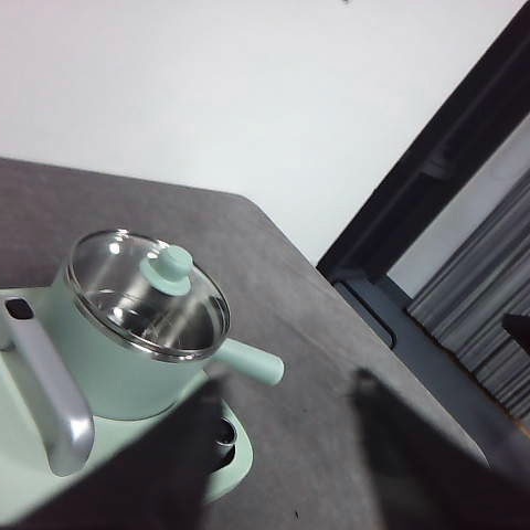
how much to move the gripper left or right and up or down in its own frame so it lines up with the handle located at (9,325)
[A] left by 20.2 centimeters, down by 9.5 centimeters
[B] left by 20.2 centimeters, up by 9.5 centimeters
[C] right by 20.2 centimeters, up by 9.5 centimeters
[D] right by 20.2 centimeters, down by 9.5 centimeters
A
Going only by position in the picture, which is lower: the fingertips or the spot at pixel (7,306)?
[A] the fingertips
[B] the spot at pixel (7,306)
A
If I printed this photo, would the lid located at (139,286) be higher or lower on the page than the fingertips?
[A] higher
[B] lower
A
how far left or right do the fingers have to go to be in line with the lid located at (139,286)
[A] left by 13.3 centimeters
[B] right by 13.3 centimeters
A
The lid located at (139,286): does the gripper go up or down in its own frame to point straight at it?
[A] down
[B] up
A
